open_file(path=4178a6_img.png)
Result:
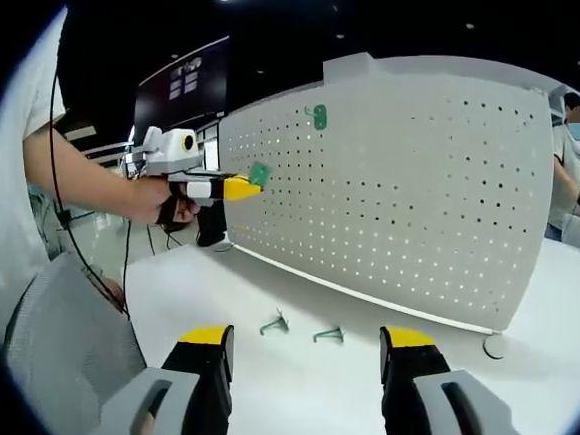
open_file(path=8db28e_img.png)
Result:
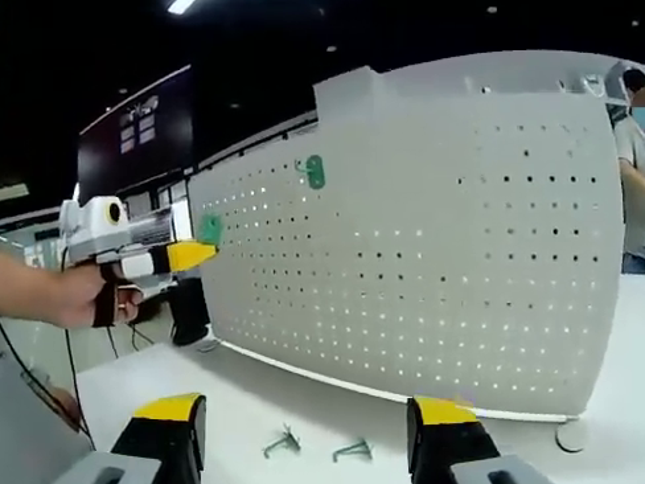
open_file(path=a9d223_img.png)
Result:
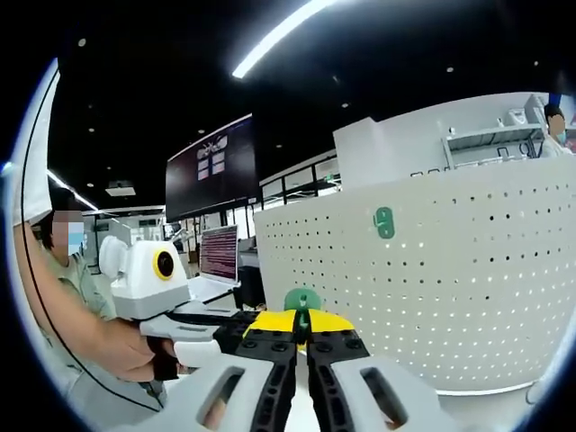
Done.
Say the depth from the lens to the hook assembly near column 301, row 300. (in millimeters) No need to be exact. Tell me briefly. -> Looks like 126 mm.
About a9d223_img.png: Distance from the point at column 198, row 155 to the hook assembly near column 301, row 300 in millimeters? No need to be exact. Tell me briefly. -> Roughly 829 mm.
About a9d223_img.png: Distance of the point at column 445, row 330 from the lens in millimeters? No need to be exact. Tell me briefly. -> 177 mm, roughly.
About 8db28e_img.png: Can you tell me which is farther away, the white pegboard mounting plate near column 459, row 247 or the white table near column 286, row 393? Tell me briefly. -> the white table
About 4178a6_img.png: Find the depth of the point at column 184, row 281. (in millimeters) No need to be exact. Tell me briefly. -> It's about 432 mm away.
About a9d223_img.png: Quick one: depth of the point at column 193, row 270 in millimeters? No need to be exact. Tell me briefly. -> Roughly 4007 mm.
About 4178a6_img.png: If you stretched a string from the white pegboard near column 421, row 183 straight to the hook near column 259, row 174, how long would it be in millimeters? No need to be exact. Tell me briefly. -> Straight line: 219 mm.
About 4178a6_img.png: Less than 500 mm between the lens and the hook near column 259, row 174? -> yes
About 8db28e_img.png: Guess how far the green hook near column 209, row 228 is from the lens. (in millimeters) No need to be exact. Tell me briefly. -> It's 264 mm away.
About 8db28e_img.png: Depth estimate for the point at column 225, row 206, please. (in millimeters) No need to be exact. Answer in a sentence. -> The camera is 487 mm from the point at column 225, row 206.
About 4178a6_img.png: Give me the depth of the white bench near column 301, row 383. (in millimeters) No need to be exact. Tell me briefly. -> Somewhere near 194 mm.
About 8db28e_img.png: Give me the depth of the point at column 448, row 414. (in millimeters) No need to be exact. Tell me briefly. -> Depth: 71 mm.
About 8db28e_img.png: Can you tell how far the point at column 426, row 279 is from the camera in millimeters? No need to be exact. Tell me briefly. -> About 300 mm from the camera.
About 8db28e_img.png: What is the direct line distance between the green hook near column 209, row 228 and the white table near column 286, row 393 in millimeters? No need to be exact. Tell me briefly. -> The distance is about 280 mm.
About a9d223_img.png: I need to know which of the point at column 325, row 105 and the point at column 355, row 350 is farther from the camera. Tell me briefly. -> The point at column 325, row 105 is deeper.
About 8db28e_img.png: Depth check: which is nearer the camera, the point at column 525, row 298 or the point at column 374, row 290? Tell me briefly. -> Should be the point at column 525, row 298.
